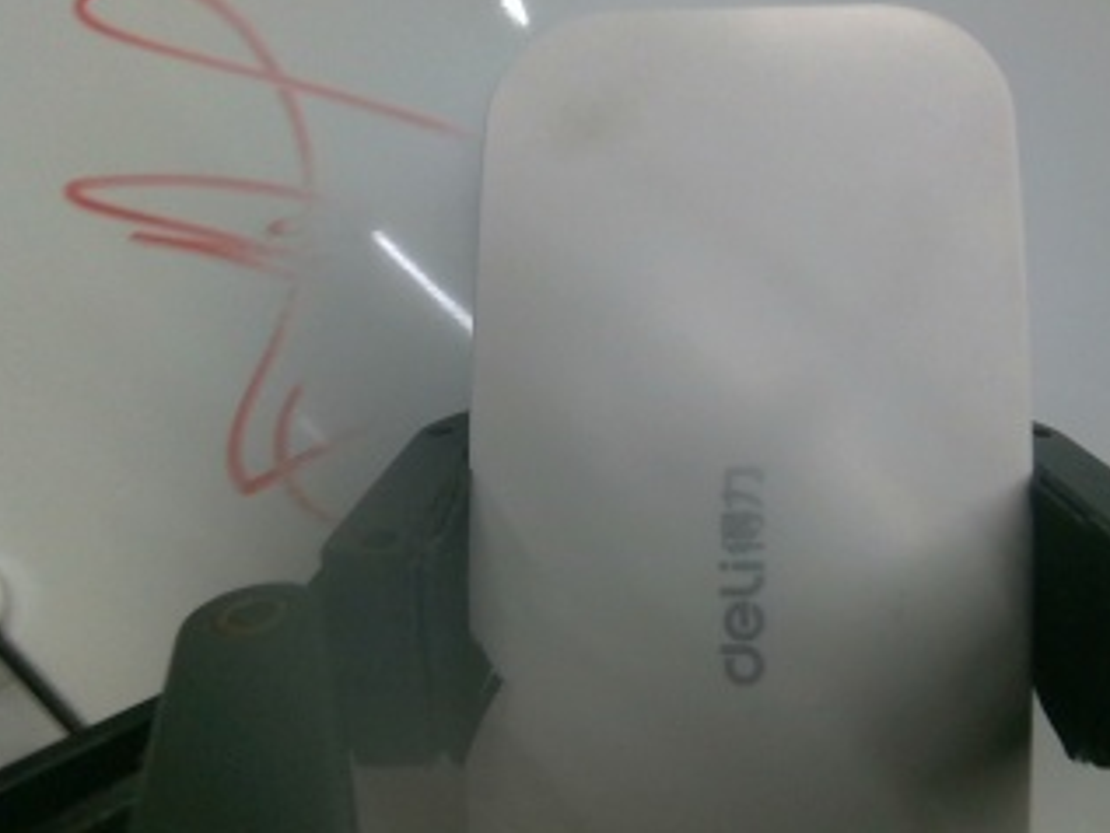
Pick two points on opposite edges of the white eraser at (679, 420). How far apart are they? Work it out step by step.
Actual size ≈ 5.6 cm
Edges: (474, 420), (1027, 420)
Size in pixels = 1027 − 474 = 553 px
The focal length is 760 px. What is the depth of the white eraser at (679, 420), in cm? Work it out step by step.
Distance from the camera = focal length × actual size / size in pixels = 760 × 5.6 / 553 = 7.7 cm
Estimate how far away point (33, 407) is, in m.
0.115
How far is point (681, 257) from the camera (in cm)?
7.7
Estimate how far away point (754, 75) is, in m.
0.080
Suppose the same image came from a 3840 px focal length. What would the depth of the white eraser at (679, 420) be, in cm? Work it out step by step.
Distance from the camera = focal length × actual size / size in pixels = 3840 × 5.6 / 553 = 38.9 cm
